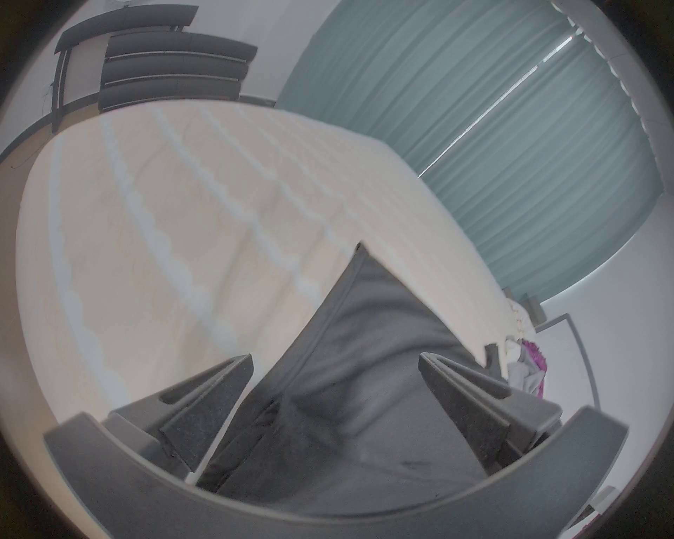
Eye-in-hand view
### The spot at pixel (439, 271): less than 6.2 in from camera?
nope

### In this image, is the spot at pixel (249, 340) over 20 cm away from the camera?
nope

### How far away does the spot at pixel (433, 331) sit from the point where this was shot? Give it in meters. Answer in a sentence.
From the viewpoint of this photo, the spot at pixel (433, 331) is 0.224 m away.

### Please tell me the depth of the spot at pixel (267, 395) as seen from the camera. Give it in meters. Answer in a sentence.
From the lens, the spot at pixel (267, 395) is about 0.099 m away.

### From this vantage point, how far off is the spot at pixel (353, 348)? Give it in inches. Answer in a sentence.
The z-distance from the camera to the spot at pixel (353, 348) is 5.9 in.

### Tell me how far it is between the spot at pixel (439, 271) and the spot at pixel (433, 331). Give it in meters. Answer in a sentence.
The spot at pixel (439, 271) and the spot at pixel (433, 331) sit about 0.198 m from each other.

